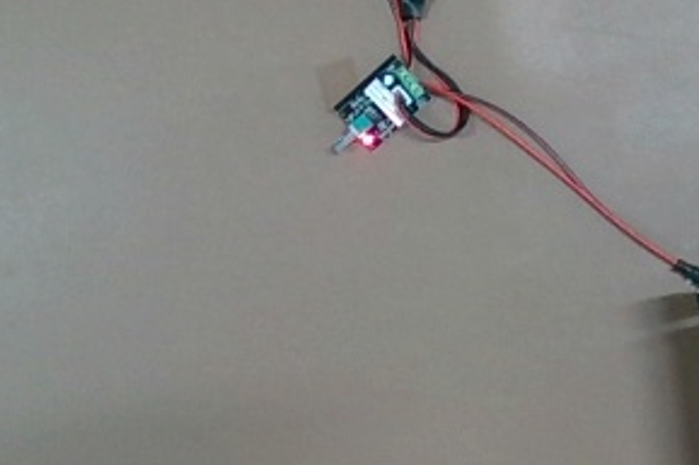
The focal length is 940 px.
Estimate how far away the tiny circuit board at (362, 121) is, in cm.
56.8
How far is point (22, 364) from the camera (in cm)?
58.3
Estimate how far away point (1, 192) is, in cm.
57.4
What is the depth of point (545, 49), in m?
0.568
